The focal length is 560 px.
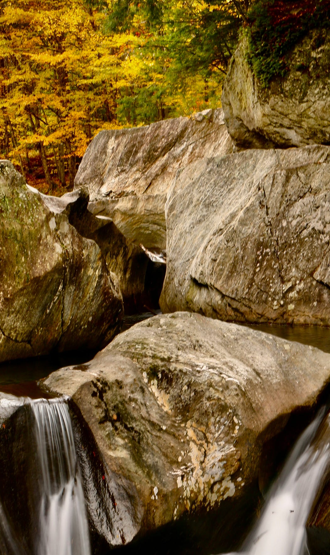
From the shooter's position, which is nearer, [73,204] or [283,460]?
[283,460]

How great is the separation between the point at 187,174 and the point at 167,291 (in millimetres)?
2393

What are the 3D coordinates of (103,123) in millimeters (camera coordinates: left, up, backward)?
(1991, 4990, -18320)

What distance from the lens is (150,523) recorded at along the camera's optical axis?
4.04 metres

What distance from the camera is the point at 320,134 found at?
9.35 m

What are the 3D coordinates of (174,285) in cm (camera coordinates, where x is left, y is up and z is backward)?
(-17, -14, -1028)

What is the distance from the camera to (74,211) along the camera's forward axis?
921 centimetres

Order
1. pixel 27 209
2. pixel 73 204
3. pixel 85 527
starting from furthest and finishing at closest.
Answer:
1. pixel 73 204
2. pixel 27 209
3. pixel 85 527

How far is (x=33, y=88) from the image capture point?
1741 cm

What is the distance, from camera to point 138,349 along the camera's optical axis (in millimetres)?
4961

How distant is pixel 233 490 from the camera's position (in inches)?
169

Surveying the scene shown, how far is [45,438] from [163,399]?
978mm

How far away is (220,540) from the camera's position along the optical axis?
433 centimetres

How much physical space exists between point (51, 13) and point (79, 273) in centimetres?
1036

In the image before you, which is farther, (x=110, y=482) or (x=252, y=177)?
(x=252, y=177)

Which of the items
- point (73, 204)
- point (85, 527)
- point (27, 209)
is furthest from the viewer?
point (73, 204)

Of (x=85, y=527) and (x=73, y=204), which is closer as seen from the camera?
(x=85, y=527)

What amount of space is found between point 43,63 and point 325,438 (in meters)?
15.1

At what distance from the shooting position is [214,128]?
46.7 ft

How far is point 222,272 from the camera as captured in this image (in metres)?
9.27

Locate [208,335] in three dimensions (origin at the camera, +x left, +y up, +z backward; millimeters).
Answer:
(-415, -549, -5317)

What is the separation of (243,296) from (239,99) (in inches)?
152

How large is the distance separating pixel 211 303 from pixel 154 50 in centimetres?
584
